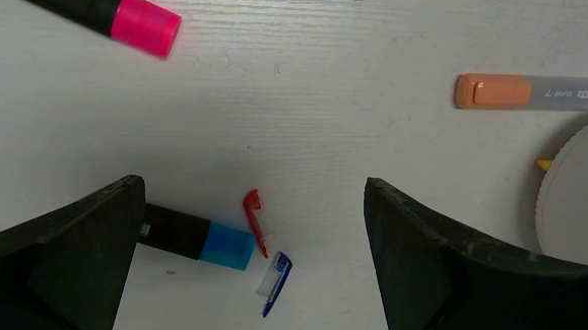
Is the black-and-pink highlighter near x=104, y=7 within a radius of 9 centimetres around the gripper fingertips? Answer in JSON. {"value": false}
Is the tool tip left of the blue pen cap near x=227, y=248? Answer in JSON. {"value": false}
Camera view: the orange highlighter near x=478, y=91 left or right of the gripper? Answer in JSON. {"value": "right"}
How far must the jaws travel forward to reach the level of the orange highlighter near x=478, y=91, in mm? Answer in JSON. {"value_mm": 109}
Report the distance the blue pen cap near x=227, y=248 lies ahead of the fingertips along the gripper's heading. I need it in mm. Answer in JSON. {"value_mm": 28}
